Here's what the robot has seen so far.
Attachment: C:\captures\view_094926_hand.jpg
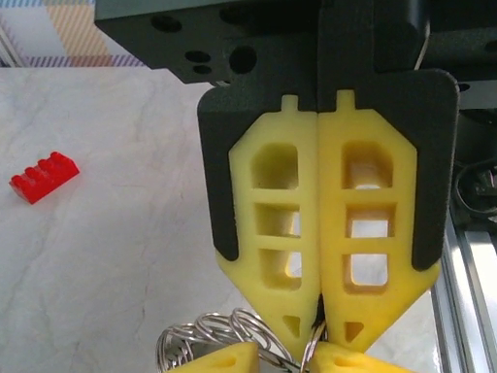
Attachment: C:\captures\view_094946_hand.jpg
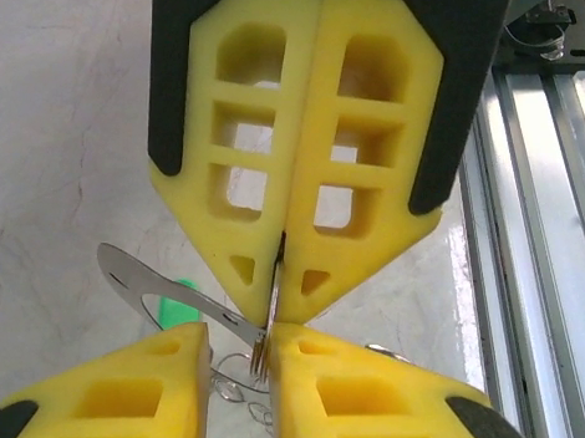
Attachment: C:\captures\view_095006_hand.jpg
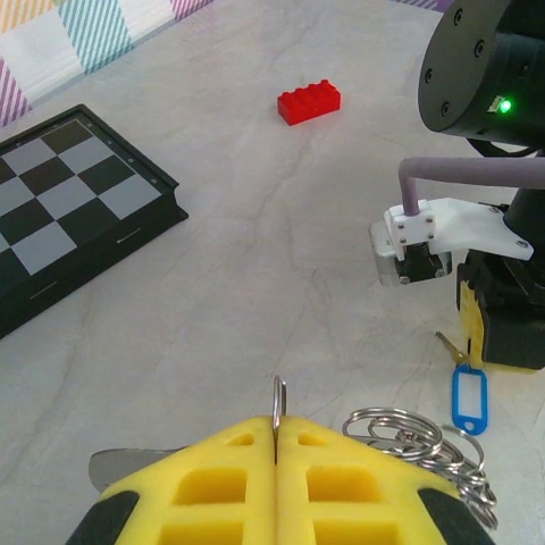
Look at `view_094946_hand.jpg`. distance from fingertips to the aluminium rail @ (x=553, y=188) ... 27cm
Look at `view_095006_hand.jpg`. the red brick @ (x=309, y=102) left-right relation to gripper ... right
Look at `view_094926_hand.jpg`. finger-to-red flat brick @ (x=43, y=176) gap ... 43cm
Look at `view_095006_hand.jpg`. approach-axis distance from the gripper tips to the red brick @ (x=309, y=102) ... 45cm
